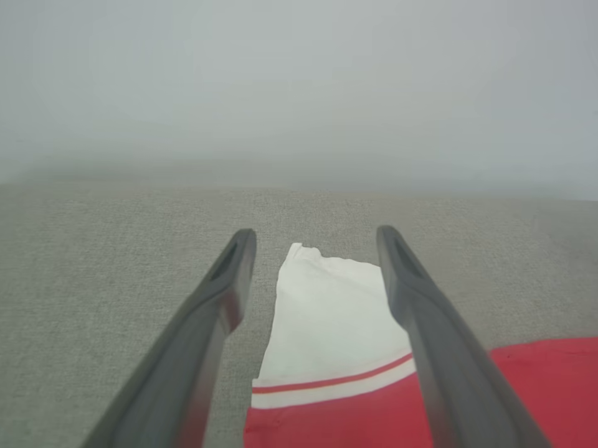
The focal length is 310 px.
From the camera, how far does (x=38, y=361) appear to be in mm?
217

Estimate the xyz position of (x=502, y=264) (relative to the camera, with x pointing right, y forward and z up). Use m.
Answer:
(0.216, 0.304, -0.044)

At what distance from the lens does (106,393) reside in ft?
0.679

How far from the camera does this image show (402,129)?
465 mm

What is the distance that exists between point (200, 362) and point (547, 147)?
65.1 cm

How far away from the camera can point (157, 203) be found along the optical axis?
32.8 centimetres

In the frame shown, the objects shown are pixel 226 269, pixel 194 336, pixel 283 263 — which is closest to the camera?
pixel 194 336

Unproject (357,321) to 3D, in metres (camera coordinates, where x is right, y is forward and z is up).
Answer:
(0.048, 0.248, -0.080)

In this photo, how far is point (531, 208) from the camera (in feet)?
1.251

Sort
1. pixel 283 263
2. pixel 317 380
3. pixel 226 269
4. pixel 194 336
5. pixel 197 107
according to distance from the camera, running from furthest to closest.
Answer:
pixel 197 107
pixel 283 263
pixel 317 380
pixel 226 269
pixel 194 336

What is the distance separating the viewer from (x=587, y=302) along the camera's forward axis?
0.280 m

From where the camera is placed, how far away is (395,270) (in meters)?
0.082

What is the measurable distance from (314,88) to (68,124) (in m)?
0.362

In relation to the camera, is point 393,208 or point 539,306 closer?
point 539,306

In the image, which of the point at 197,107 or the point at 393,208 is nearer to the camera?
the point at 393,208

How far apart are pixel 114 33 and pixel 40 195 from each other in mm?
207

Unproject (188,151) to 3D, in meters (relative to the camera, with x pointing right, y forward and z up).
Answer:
(-0.174, 0.498, 0.116)

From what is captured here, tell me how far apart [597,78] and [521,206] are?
24.9cm

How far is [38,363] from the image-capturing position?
216mm

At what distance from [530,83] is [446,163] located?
0.170 m

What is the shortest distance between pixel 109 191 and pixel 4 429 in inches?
8.54

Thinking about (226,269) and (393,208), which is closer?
(226,269)

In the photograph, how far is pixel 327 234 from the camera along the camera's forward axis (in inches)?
12.37
